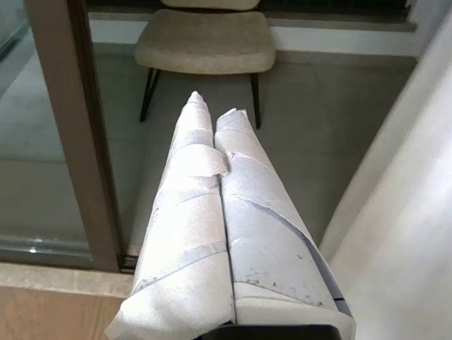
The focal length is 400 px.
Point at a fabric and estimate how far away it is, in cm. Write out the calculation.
Pixel: (190, 42)
Endpoints: (138, 40), (273, 44)
Apparent size = sqrt((273 - 138)^2 + (44 - 40)^2) = 135 px
Real size: about 61.6 cm
Depth = focal length * real size / apparent size = 400 * 61.6 / 135 = 182.5 cm
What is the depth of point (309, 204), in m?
1.593
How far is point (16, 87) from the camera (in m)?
0.885
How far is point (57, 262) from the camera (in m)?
1.339
